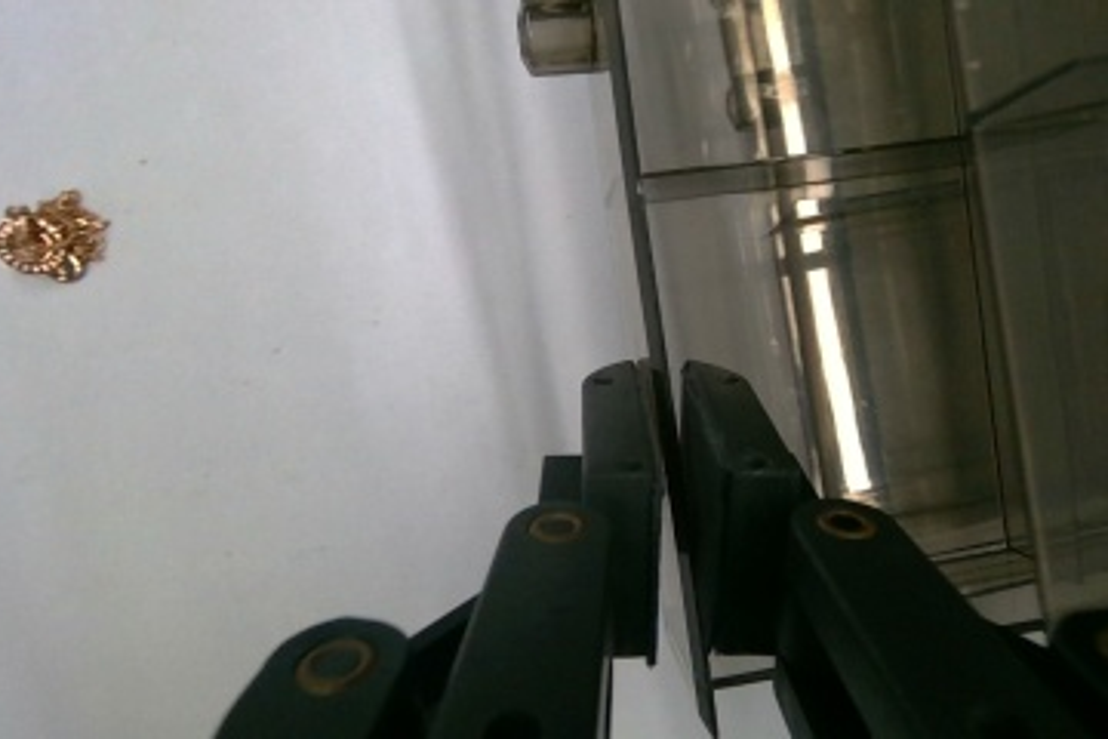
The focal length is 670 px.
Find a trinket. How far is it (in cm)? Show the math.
Location: (47, 238)
Edges: (16, 270), (81, 205)
Span in pixels = sqrt((81 - 16)^2 + (270 - 205)^2) = 92 px
Physical span ≈ 2.0 cm
Depth = focal length * physical span / span in pixels = 670 * 2.0 / 92 = 14.6 cm
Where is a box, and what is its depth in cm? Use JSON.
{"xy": [875, 232], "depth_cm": 15.6}
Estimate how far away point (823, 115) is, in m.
0.152
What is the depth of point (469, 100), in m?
0.152
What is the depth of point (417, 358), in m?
0.153
